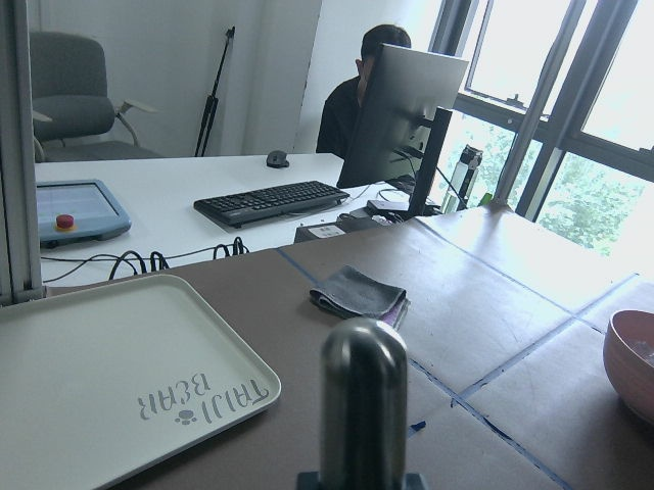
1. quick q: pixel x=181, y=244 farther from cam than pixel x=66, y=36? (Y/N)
N.
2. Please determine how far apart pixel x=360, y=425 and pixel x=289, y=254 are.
About 71.7 cm.
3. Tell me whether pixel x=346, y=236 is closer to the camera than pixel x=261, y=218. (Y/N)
Y.
